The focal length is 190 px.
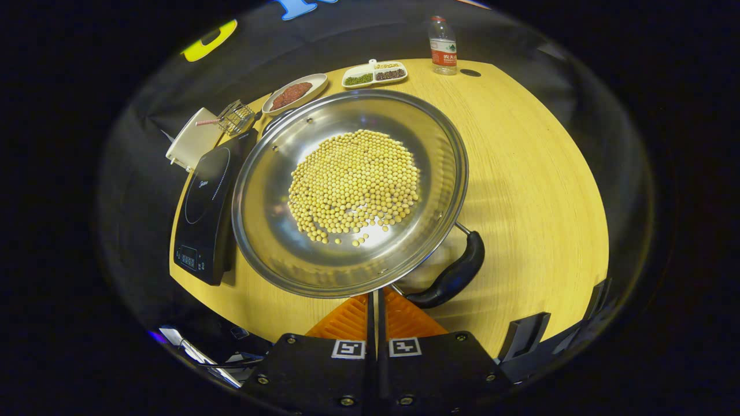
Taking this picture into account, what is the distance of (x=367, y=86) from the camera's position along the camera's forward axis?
333 mm

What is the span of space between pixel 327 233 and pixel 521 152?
0.306 meters

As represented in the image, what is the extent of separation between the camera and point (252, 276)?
228mm

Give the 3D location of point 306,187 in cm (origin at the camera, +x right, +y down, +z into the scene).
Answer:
(-8.3, -3.6, 22.5)

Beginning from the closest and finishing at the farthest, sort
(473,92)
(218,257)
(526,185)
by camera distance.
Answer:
(526,185) < (218,257) < (473,92)

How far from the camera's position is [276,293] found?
20.9 centimetres

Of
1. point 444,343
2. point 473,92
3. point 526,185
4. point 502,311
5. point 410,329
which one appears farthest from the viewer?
point 473,92

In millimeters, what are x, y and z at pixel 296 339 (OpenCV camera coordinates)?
(-36, 69, 64)

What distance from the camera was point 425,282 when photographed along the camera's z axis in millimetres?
176

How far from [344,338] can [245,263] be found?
9.80 inches

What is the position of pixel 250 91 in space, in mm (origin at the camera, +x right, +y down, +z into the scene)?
(-476, -543, 459)

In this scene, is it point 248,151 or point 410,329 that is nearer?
point 410,329

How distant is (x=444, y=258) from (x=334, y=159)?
18.8cm

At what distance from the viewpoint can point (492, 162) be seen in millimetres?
208

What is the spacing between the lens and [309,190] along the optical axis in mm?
223

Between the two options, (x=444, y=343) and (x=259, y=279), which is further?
(x=259, y=279)

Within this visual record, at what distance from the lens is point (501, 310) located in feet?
0.465

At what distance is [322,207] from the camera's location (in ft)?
0.690

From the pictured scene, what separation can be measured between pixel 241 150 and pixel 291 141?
14.6 cm

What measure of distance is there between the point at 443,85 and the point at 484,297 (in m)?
0.441

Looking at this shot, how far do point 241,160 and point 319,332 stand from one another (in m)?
0.340

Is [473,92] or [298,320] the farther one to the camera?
[473,92]

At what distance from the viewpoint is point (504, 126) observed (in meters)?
0.222
